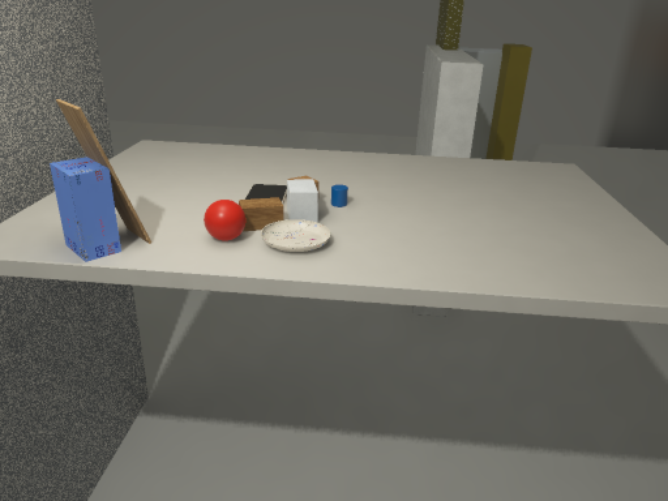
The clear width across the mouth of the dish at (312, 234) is 11.1 cm.
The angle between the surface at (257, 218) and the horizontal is 90 degrees.
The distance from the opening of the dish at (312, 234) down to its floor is 1.3 cm.
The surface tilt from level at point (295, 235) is 1 degree.
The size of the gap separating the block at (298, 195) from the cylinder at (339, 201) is 4.3 cm.
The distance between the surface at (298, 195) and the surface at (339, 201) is 12.4 cm.
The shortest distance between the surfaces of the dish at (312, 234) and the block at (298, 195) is 2.1 cm.
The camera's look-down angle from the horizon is 25 degrees.
